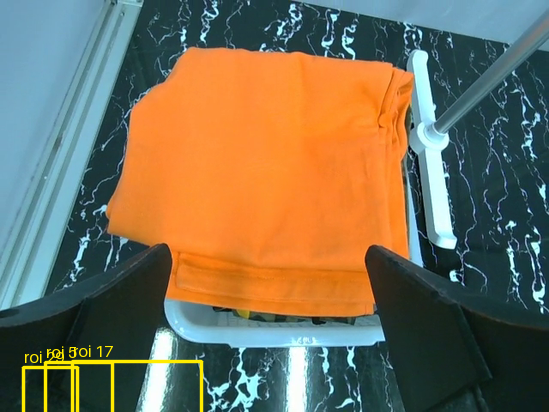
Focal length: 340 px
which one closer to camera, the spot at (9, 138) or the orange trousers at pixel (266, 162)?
the orange trousers at pixel (266, 162)
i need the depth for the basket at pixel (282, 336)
approximately 31.4 centimetres
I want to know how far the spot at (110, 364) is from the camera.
approximately 9.1 centimetres
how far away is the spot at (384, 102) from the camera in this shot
approximately 37.2 centimetres
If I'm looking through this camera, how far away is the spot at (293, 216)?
approximately 32.9 centimetres
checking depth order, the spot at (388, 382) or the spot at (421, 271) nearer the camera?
the spot at (421, 271)
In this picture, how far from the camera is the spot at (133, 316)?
approximately 10.6 centimetres
